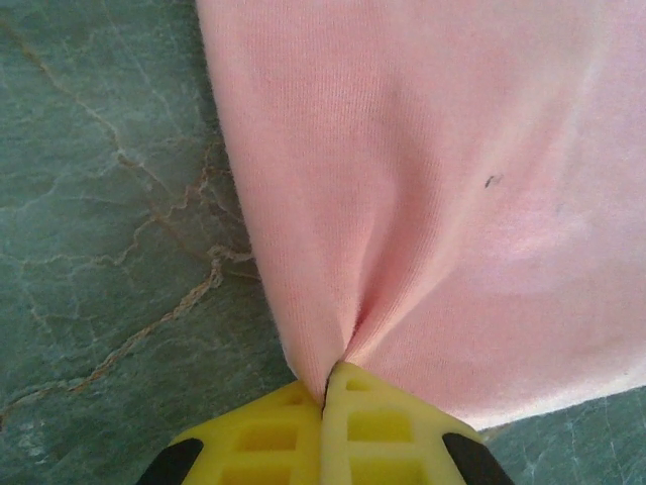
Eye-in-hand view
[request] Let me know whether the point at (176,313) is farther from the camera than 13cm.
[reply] Nope.
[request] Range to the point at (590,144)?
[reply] 11.5cm.
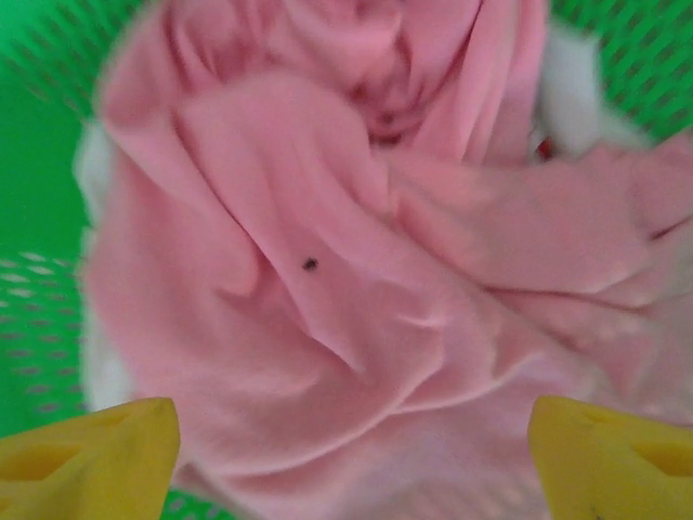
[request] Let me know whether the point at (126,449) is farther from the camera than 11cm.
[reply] Nope.
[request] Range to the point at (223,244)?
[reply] 14.9cm.
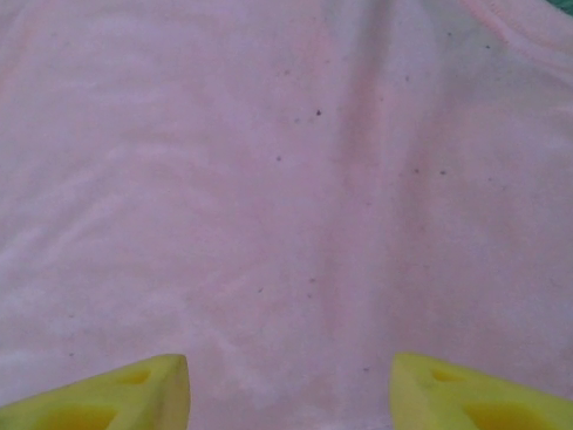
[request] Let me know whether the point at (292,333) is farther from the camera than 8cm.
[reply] Yep.
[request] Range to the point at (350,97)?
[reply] 20.9cm.
